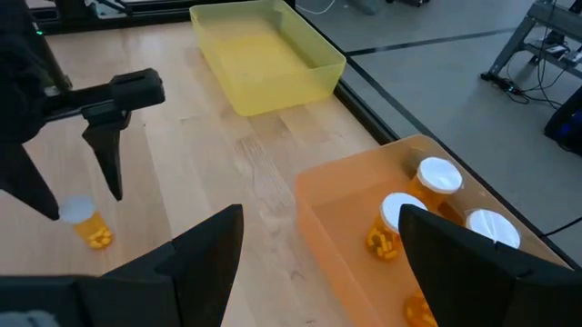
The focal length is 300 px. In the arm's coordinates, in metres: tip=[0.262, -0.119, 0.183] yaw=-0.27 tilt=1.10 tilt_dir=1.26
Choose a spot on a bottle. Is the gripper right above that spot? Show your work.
Bottle: at (383, 240)
Going straight down, the gripper lands: below the picture
Gap right in the picture ~ 0.103 m
Gap up in the picture ~ 0.093 m
Picture right, in the arm's axes = (cos(yaw), sin(yaw)) = (cos(-0.27), sin(-0.27)) = (0.964, -0.267)
Picture up, in the arm's axes = (-sin(yaw), cos(yaw)) = (0.267, 0.964)
Move = gap right * picture right + gap up * picture up = 0.103 * (0.964, -0.267) + 0.093 * (0.267, 0.964) = (0.124, 0.062) m
New position = tip + move = (0.262, -0.119) + (0.124, 0.062) = (0.386, -0.057) m
Distance to move = sqrt(0.124**2 + 0.062**2) = 0.139 m
Lined up (within 0.02 m)? 0.139 >= 0.02, so no
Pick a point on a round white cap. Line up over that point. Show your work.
Round white cap: at (486, 222)
Going straight down, the gripper lands: below the picture
Gap right in the picture ~ 0.181 m
Gap up in the picture ~ 0.084 m
Picture right, in the arm's axes = (cos(yaw), sin(yaw)) = (cos(-0.27), sin(-0.27)) = (0.964, -0.267)
Picture up, in the arm's axes = (-sin(yaw), cos(yaw)) = (0.267, 0.964)
Move = gap right * picture right + gap up * picture up = 0.181 * (0.964, -0.267) + 0.084 * (0.267, 0.964) = (0.197, 0.033) m
New position = tip + move = (0.262, -0.119) + (0.197, 0.033) = (0.459, -0.086) m
Distance to move = sqrt(0.197**2 + 0.033**2) = 0.200 m
Already lined up (within 0.02 m)? 0.200 >= 0.02, so no
